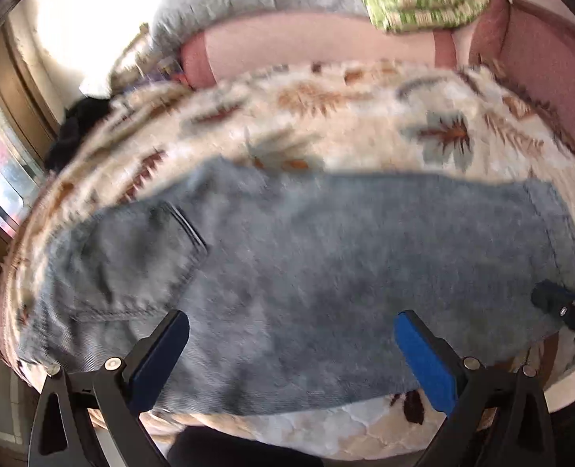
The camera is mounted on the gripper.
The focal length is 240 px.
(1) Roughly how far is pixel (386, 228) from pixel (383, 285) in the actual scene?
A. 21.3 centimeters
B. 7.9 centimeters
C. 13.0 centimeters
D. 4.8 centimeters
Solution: D. 4.8 centimeters
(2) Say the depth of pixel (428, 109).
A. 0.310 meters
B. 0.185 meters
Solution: A. 0.310 meters
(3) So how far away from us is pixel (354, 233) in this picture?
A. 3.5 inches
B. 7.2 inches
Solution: B. 7.2 inches
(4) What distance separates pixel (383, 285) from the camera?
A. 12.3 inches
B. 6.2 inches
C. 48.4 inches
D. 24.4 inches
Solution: B. 6.2 inches
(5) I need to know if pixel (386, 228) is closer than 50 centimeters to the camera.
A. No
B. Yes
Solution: B. Yes
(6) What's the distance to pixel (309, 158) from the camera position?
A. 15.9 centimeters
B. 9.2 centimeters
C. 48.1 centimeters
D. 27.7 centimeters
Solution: D. 27.7 centimeters
